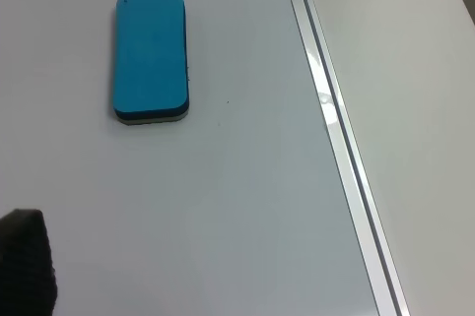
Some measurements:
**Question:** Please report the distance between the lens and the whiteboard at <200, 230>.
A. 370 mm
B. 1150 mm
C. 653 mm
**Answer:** A

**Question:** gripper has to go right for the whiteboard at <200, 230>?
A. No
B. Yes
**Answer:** A

